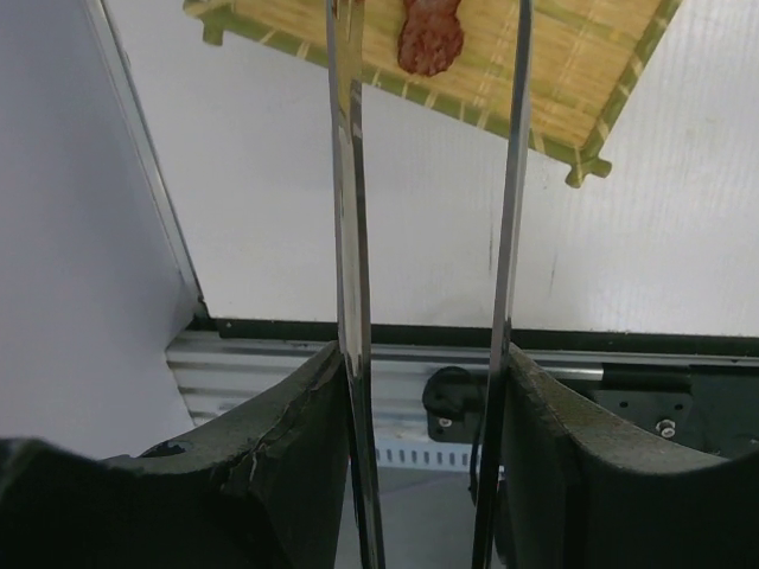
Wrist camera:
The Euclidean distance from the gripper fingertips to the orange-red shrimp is 7 in.
